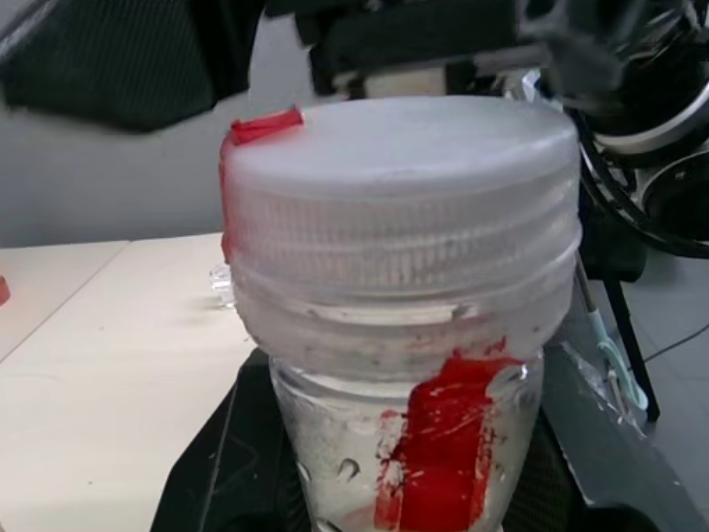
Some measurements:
[request] How much further away from here is the surface at (18, 386) than the juice bottle at (410, 362)?
(A) 32.5 cm
(B) 50.3 cm
[reply] (A) 32.5 cm
